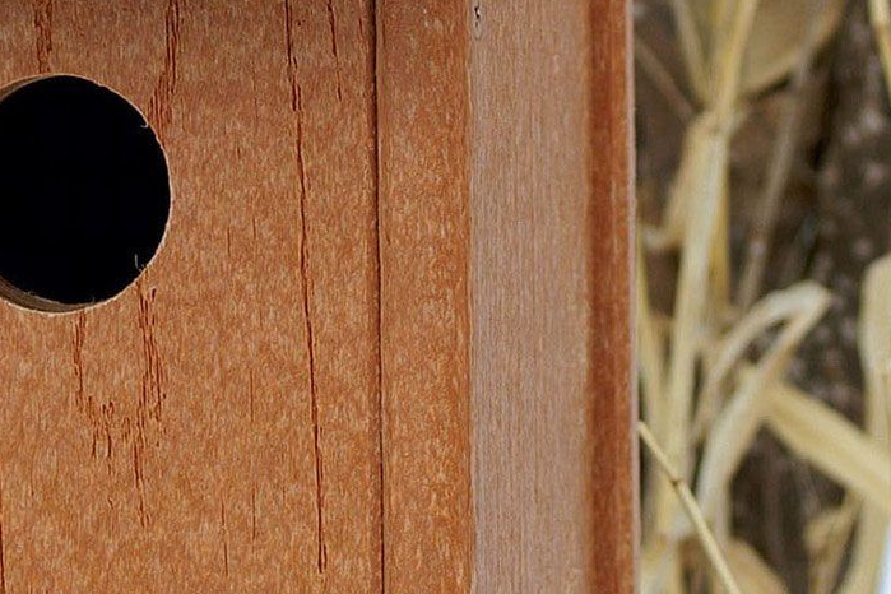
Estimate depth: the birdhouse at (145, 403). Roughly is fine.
74 centimeters
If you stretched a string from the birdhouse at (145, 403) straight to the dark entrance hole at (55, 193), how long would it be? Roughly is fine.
13 centimeters
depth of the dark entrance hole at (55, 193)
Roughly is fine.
86 centimeters
